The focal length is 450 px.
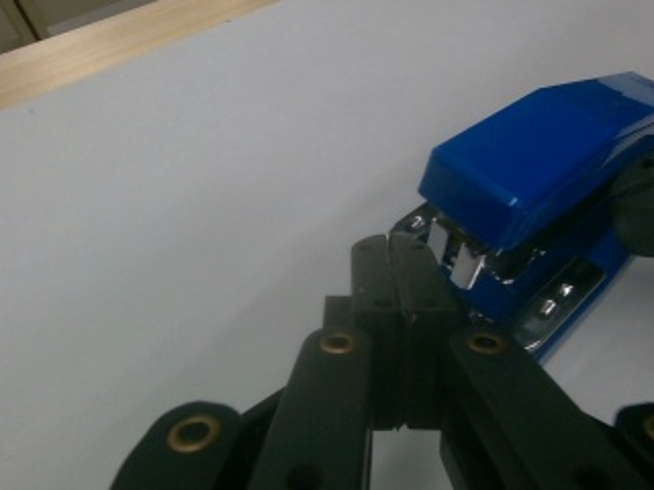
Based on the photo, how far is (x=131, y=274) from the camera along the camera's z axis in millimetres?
146

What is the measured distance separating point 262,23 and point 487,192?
0.21 meters

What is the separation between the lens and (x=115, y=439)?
0.376 ft

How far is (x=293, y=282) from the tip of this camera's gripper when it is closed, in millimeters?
38

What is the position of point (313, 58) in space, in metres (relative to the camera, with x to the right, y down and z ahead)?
(-0.006, -0.094, 0.222)

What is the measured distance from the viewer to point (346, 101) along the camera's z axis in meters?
0.20

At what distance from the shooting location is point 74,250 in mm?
153

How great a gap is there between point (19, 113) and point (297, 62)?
0.418ft

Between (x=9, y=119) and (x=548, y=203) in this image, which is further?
(x=9, y=119)

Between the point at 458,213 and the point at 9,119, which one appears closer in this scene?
the point at 458,213

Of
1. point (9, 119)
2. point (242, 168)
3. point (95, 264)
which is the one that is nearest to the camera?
point (95, 264)

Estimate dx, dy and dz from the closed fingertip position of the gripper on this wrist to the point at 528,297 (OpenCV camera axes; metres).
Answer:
(0.040, 0.006, 0.004)

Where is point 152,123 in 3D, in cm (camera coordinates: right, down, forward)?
(-7.5, -5.2, 19.4)

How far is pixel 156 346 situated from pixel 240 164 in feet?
0.26

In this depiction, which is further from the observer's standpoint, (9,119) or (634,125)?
(9,119)

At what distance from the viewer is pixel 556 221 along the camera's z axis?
0.12 metres

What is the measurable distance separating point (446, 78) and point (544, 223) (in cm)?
14.1

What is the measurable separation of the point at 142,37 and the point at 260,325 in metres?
0.24

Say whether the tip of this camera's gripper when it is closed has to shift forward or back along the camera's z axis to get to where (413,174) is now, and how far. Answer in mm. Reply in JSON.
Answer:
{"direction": "forward", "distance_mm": 57}

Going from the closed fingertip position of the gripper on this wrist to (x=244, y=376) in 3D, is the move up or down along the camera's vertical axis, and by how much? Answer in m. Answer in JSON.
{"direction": "down", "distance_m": 0.029}

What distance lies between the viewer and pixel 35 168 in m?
0.18

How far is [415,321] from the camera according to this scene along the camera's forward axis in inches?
2.53

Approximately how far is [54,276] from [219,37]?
0.15 meters

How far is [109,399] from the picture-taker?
121mm

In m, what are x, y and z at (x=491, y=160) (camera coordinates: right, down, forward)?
(0.034, -0.017, 0.090)

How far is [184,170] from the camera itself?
176 mm

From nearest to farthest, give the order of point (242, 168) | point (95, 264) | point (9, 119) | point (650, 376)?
1. point (650, 376)
2. point (95, 264)
3. point (242, 168)
4. point (9, 119)
